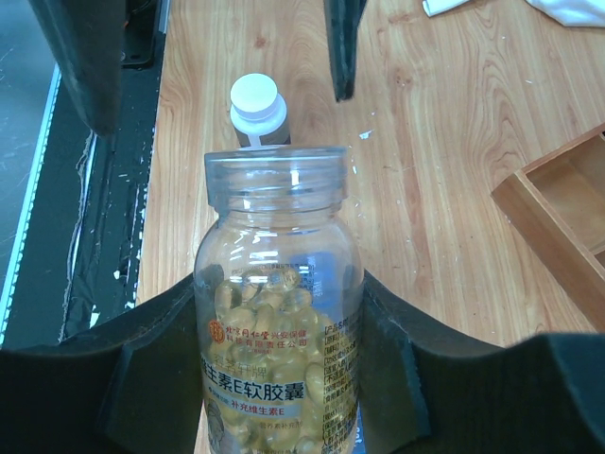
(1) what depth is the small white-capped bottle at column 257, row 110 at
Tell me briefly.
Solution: The depth is 296 mm.
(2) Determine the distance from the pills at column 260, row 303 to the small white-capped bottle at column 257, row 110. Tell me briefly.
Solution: I get 235 mm.
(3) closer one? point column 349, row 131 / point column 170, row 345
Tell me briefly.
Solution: The nearer one is point column 170, row 345.
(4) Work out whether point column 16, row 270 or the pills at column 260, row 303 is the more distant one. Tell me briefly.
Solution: The farther one is point column 16, row 270.
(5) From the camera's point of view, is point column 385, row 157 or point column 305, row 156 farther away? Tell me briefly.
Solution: Point column 385, row 157, by depth.
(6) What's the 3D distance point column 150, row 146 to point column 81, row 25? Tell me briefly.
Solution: ~297 mm
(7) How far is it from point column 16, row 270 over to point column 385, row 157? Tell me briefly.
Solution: approx 377 mm
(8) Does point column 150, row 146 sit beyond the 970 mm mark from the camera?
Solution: No
